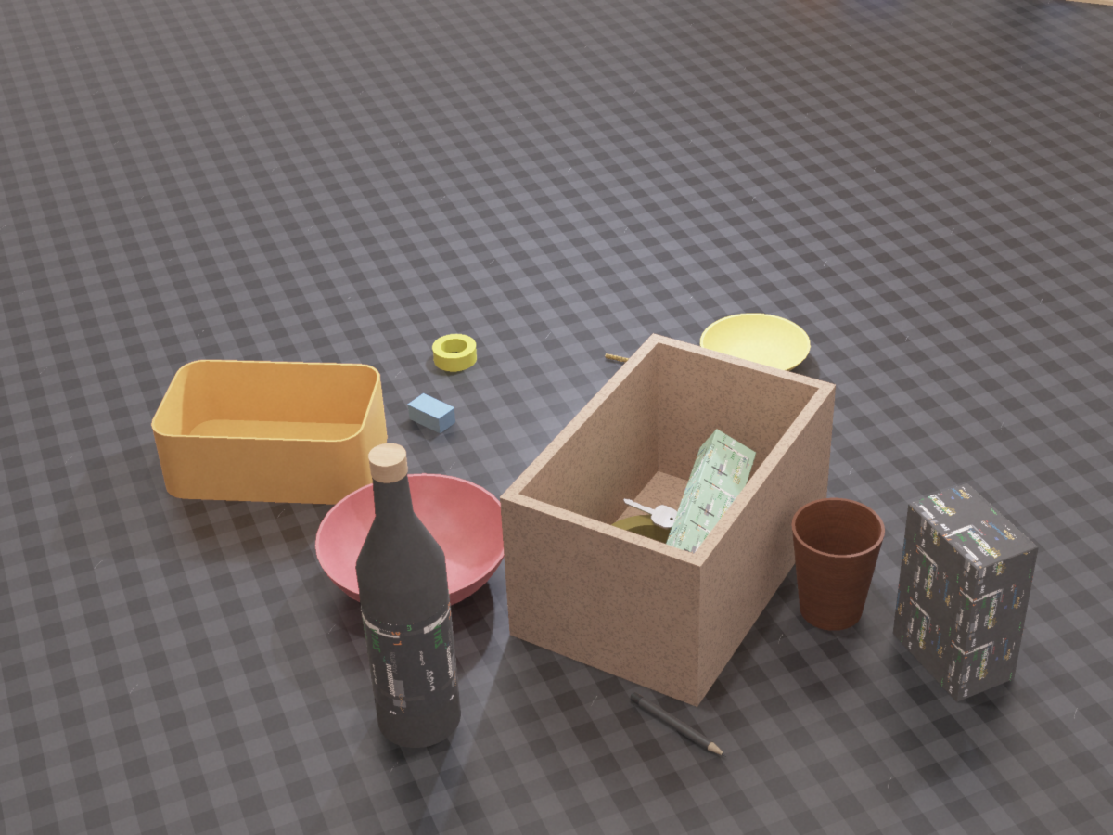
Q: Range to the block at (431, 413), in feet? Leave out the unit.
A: 6
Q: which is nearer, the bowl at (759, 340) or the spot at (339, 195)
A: bowl at (759, 340)
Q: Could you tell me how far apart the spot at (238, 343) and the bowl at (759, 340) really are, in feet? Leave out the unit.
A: 2
